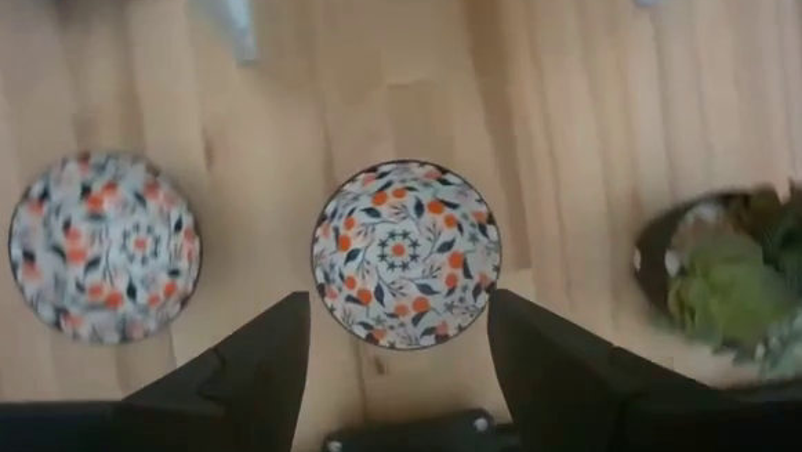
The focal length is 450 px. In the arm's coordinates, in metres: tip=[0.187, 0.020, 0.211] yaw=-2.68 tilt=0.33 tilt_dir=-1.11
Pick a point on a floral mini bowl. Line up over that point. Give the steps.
Floral mini bowl: at (405, 252)
Spot straight below the gripper: (375, 249)
Gap right in the picture ≈ 0.022 m
Gap up in the picture ≈ -0.002 m
Picture right, in the arm's axes = (cos(yaw), sin(yaw)) = (cos(-2.68), sin(-2.68)) = (-0.895, -0.445)
Picture up, in the arm's axes = (-sin(yaw), cos(yaw)) = (0.445, -0.895)
Move = gap right × picture right + gap up × picture up = 0.022 × (-0.895, -0.445) + (-0.002) × (0.445, -0.895) = (-0.021, -0.008) m
New position = tip + move = (0.187, 0.020) + (-0.021, -0.008) = (0.166, 0.012) m
Length of the move = √((-0.021)² + (-0.008)²) = 0.022 m
Lined up to begin with (within 0.02 m)? 0.022 ≥ 0.02, so no
